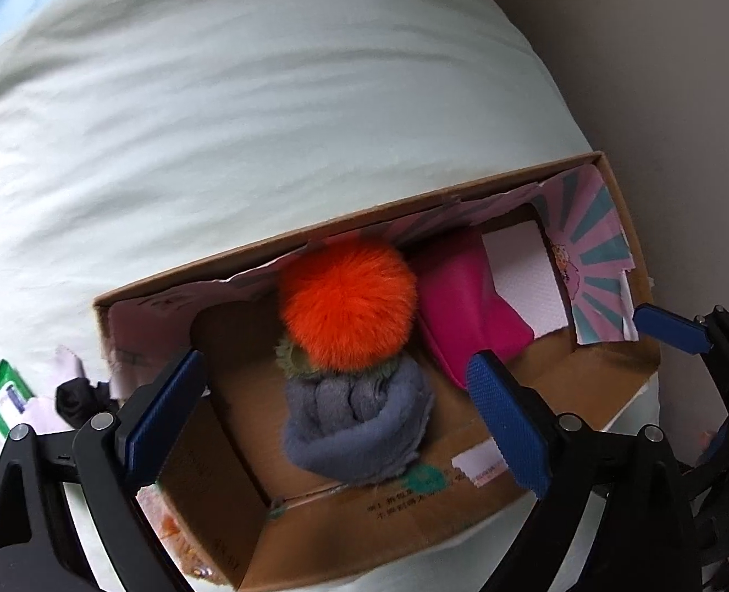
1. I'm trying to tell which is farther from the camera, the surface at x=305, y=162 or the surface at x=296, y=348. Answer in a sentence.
The surface at x=305, y=162 is farther.
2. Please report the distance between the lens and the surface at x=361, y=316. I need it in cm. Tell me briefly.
Looks like 15.2 centimeters.
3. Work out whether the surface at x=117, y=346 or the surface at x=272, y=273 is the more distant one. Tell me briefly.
The surface at x=272, y=273, by depth.
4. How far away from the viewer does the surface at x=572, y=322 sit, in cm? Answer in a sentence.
That's 25.5 centimeters.
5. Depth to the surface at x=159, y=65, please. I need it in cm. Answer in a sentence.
The surface at x=159, y=65 sits about 21.0 centimeters away.
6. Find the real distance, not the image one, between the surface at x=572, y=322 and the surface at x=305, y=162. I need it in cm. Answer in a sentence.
My estimate is 25.8 centimeters.
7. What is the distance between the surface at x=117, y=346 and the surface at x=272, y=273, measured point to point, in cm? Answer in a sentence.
They're about 8.4 centimeters apart.
